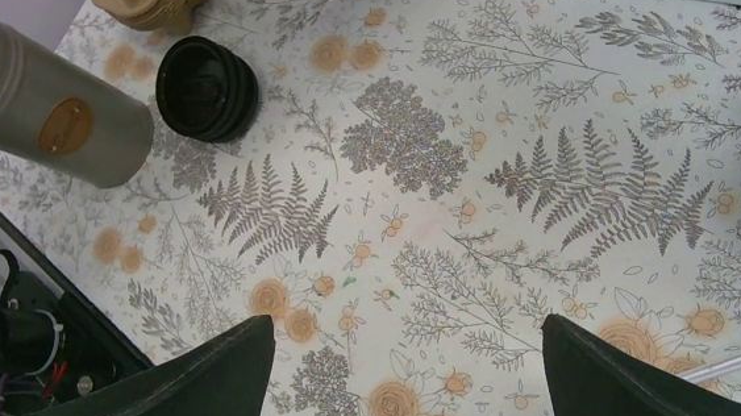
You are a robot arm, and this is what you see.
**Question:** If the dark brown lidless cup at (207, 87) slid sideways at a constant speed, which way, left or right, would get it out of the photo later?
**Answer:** Right

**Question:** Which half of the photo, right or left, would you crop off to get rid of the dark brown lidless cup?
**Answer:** Left

